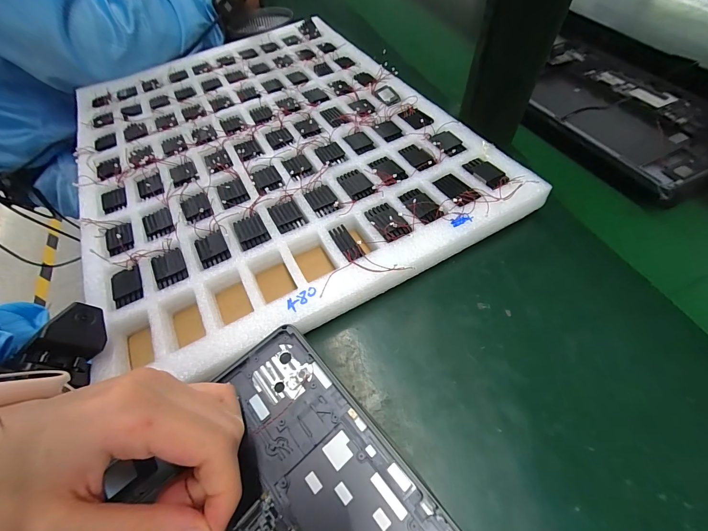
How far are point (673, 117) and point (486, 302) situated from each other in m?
0.321

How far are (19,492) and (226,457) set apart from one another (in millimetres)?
64

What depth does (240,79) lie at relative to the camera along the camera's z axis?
0.416m

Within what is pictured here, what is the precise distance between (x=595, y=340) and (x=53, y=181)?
901 millimetres

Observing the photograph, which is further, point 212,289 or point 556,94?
point 556,94

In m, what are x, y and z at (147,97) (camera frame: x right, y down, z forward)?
(-0.275, -0.223, 0.416)

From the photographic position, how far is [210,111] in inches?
15.25

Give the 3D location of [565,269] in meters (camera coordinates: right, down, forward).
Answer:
(0.173, 0.003, 0.257)

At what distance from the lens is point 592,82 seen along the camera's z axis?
0.391 meters

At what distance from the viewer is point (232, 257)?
254mm

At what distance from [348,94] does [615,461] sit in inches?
16.29

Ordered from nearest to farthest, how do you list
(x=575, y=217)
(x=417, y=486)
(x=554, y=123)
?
(x=417, y=486) → (x=575, y=217) → (x=554, y=123)

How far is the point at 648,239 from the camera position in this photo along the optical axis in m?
0.273

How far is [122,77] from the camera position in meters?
0.437

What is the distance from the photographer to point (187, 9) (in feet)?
1.636

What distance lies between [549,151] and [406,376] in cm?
27.8

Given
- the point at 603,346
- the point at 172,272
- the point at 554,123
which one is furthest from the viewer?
the point at 554,123

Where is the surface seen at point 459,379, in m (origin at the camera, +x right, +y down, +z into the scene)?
(0.072, 0.078, 0.214)

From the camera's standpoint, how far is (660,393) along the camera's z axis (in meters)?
0.201

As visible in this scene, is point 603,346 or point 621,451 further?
point 603,346

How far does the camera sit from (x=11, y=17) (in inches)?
14.89

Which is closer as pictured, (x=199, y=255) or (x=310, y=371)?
(x=310, y=371)
